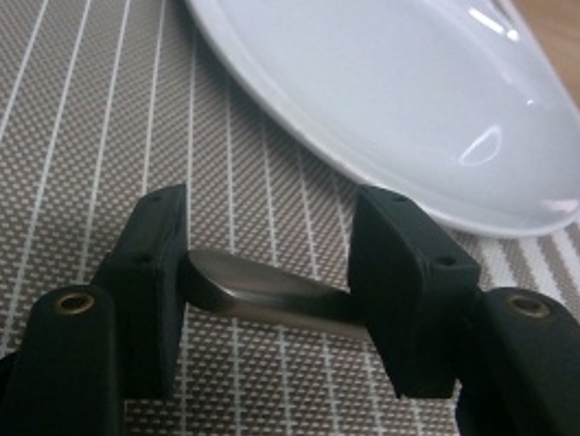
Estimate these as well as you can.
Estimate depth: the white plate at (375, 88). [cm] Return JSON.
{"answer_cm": 20.9}
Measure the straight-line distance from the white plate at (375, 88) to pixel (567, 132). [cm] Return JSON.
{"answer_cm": 9.8}
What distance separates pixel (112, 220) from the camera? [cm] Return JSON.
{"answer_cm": 11.9}
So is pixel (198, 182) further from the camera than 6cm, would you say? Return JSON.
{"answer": true}
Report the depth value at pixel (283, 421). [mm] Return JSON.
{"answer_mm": 113}
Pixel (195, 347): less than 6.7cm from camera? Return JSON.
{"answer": false}
